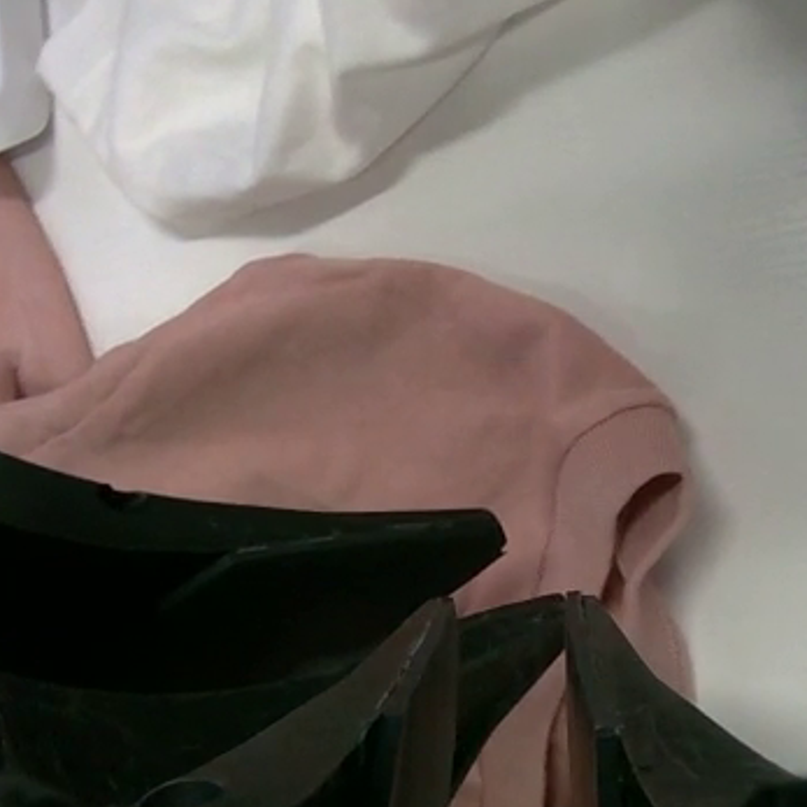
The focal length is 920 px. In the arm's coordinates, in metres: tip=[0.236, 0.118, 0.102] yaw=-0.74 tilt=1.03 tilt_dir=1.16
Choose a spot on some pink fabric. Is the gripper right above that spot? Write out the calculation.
Pink fabric: at (322, 382)
Spot straight below the gripper: (679, 599)
Error right in the picture ≈ -0.088 m
Error up in the picture ≈ 0.056 m
Picture right, in the arm's axes = (cos(yaw), sin(yaw)) = (cos(-0.74), sin(-0.74)) = (0.738, -0.674)
Picture up, in the arm's axes = (-sin(yaw), cos(yaw)) = (0.674, 0.738)
Move = error right · picture right + error up · picture up = -0.088 · (0.738, -0.674) + 0.056 · (0.674, 0.738) = (-0.027, 0.101) m
New position = tip + move = (0.236, 0.118) + (-0.027, 0.101) = (0.209, 0.219) m
Length of the move = √((-0.027)² + 0.101²) = 0.105 m
Lined up (within 0.02 m)? 0.105 ≥ 0.02, so no
